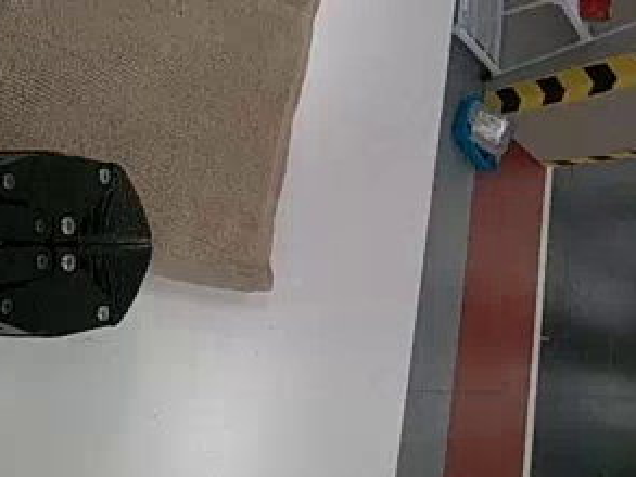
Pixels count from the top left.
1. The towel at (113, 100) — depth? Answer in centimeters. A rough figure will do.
23
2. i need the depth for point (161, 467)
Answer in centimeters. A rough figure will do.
24
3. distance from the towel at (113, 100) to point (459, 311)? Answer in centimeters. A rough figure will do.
201
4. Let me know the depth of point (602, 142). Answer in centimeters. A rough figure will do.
238
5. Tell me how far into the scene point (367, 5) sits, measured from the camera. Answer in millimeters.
379
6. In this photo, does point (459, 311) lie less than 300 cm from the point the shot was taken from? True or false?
True
